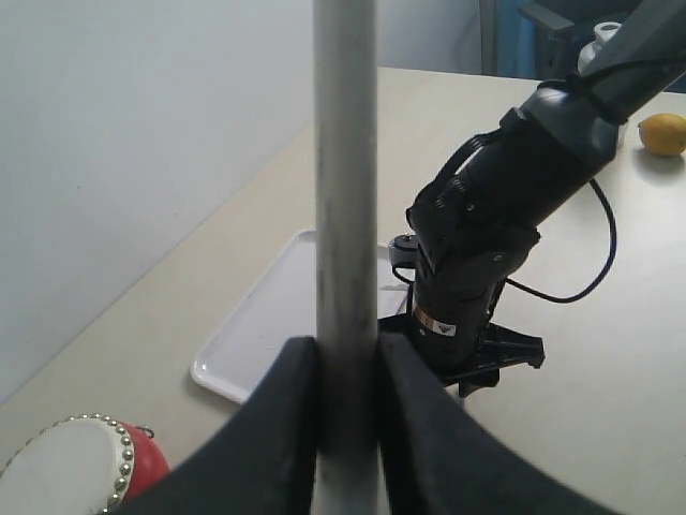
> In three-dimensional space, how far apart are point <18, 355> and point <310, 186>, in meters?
0.447 meters
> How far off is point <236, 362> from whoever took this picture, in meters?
0.604 meters
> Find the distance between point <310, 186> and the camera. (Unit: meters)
0.831 meters
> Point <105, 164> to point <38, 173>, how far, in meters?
0.080 meters
